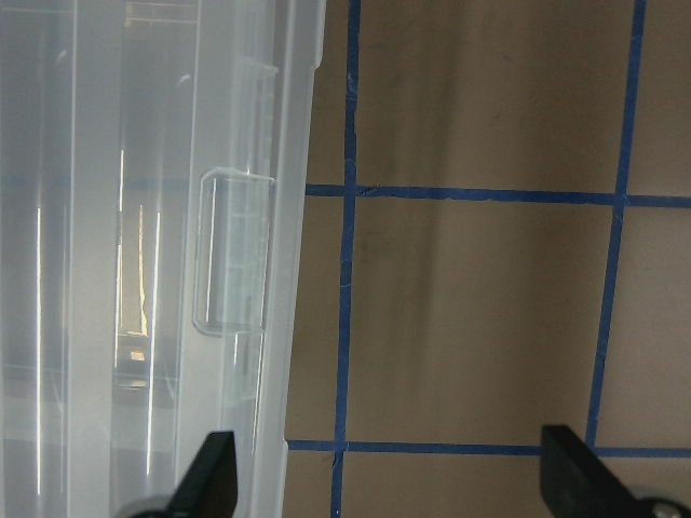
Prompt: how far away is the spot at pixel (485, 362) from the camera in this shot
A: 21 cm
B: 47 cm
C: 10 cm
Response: B

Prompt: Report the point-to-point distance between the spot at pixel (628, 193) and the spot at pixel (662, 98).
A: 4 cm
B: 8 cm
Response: B

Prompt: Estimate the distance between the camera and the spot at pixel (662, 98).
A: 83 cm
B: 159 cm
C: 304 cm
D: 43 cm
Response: D

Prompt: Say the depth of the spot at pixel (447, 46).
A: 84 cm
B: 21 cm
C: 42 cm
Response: C

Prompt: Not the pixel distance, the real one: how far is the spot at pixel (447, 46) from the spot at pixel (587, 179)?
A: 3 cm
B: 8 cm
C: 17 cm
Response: C

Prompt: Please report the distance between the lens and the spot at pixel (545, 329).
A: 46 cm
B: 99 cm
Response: A

